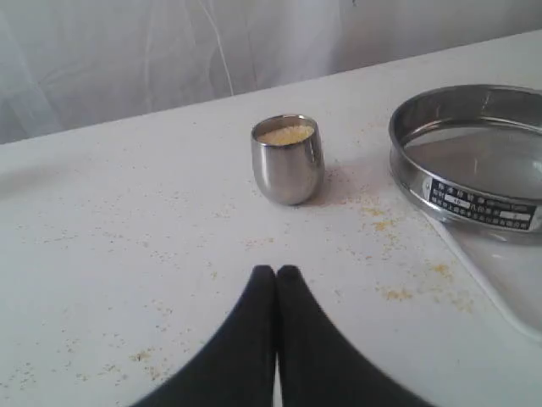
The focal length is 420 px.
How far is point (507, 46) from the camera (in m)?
0.719
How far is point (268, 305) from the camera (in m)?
0.092
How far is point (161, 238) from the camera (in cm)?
41.2
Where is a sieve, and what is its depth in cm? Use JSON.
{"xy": [409, 164], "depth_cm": 36.4}
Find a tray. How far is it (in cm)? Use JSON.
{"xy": [509, 284], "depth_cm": 31.2}
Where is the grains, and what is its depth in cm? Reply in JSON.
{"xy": [286, 134], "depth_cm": 41.8}
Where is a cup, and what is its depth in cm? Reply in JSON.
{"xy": [288, 164], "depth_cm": 38.6}
